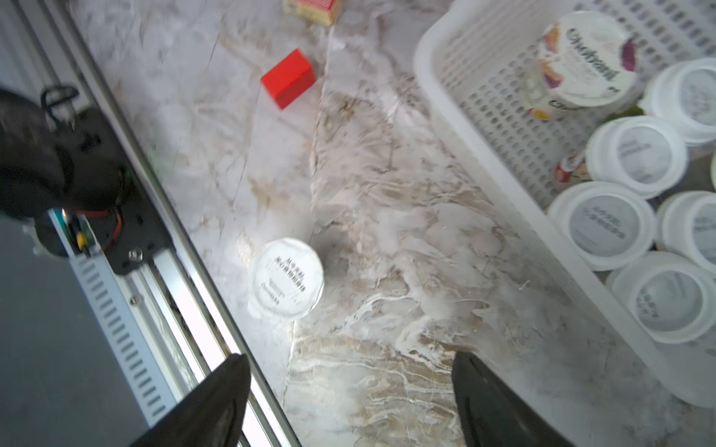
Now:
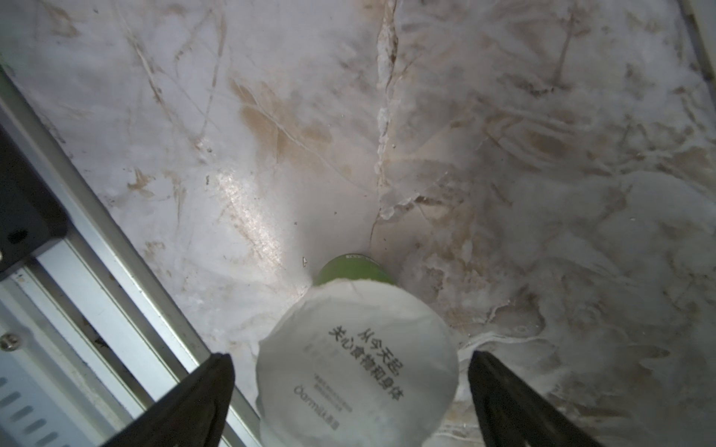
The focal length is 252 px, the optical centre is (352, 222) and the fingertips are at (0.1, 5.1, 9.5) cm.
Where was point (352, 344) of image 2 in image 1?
[283, 265]
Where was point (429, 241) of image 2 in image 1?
[339, 243]
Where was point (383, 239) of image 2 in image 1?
[316, 243]
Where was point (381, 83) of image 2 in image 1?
[311, 173]
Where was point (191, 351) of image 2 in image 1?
[218, 309]
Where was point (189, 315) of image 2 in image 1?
[219, 287]
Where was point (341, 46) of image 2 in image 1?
[294, 160]
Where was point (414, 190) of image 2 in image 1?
[330, 218]
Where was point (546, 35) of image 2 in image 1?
[381, 149]
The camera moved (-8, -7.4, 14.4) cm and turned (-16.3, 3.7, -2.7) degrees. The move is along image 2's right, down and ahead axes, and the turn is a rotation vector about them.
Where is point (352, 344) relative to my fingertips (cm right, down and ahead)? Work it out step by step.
Match in image 1: (283, 265)
Lens distortion: small
Without the rotation = (283, 265) rotated by (16.3, -3.7, 2.7) degrees = (265, 189)
Parallax in y = 189 - 344 = -155 px
Pixels from centre = 189 - 222 = -33 px
Depth = (focal length * move down - pixels from centre * move ahead) / parallax = (252 * (-7.4) - (-33) * 14.4) / (-155) = (-1864.8 - (-475.2)) / (-155) = -1389.6 / (-155) = 9.0 cm
Right of the camera ≈ 0.0 cm
Down from the camera ≈ 4.0 cm
Offset = (right, down, depth) - fingertips = (0.0, 4.0, 9.0) - (0.1, 5.1, 9.5) = (-0.1, -1.1, -0.5) cm
Between the fingers? maybe
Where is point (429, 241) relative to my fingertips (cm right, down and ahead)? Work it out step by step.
Match in image 1: (339, 243)
Lens distortion: small
Without the rotation = (339, 243) rotated by (16.3, -3.7, 2.7) degrees = (323, 169)
Parallax in x = 323 - 429 = -106 px
Pixels from centre = 323 - 352 = -29 px
Depth = (focal length * move right - pixels from centre * move ahead) / parallax = (252 * (-8) - (-29) * 14.4) / (-106) = (-2016 - (-417.6)) / (-106) = -1598.4 / (-106) = 15.1 cm
Right of the camera = (x - centre x) * depth / focal length = (429 - 352) * 15.1 / 252 = 4.6 cm
Down from the camera = (y - centre y) * depth / focal length = (241 - 222) * 15.1 / 252 = 1.1 cm
Offset = (right, down, depth) - fingertips = (4.6, 1.1, 15.1) - (0.1, 5.1, 9.5) = (4.5, -4.0, 5.6) cm
Between the fingers? no
